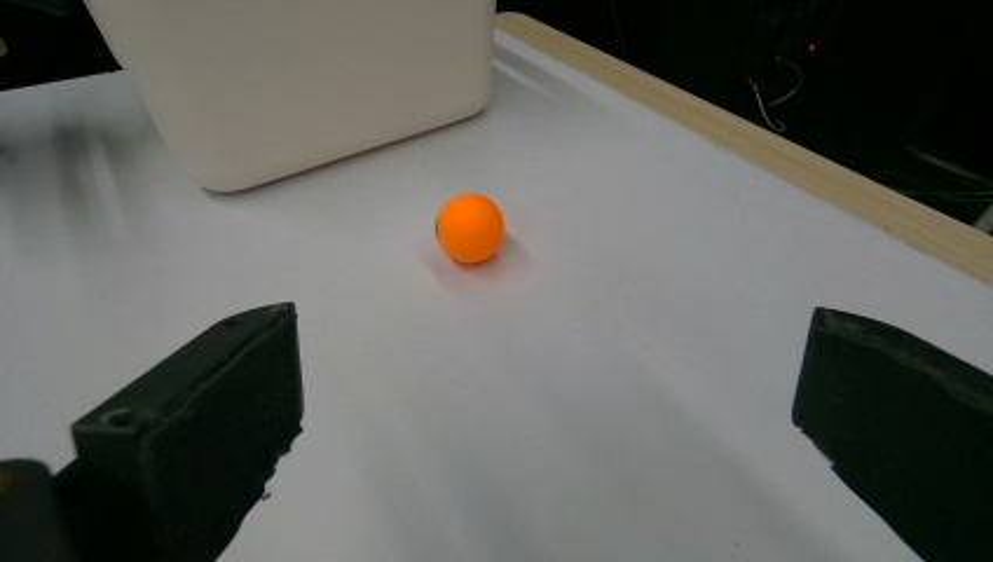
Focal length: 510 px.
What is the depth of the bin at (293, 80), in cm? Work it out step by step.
Real size: about 23.5 cm
Edge pixels: (141, 96), (488, 96)
Size in pixels = 488 - 141 = 347 px
Distance from the camera = focal length * real size / size in pixels = 510 * 23.5 / 347 = 34.5 cm
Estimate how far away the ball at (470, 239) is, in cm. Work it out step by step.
Real size: about 4.1 cm
Edge pixels: (470, 193), (470, 265)
Size in pixels = 265 - 193 = 72 px
Distance from the camera = focal length * real size / size in pixels = 510 * 4.1 / 72 = 29.0 cm
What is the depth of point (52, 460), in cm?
21.8
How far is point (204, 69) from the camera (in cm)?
28.6
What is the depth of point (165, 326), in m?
0.270
